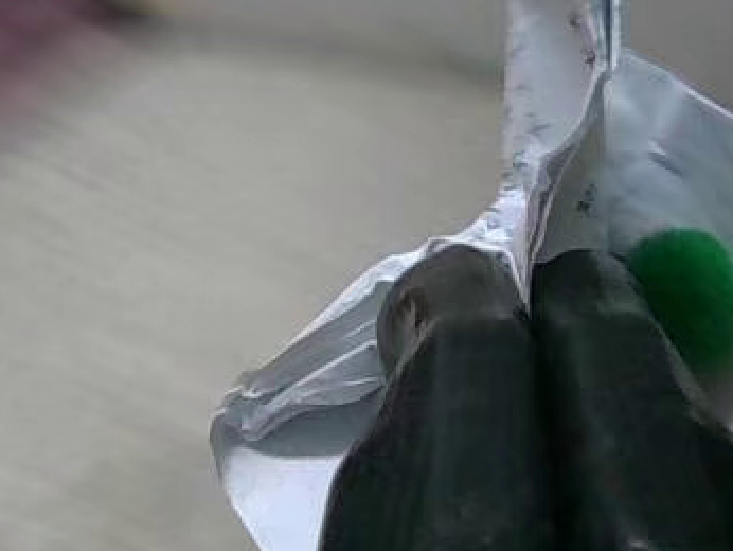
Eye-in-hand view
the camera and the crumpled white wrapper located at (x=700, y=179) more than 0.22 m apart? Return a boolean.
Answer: False
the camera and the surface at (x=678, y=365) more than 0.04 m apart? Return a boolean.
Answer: True
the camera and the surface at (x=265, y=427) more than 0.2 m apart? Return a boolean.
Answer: False
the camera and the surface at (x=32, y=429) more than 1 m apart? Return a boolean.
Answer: False
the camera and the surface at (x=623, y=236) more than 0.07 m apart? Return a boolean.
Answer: True
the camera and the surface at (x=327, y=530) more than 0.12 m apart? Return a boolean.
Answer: False
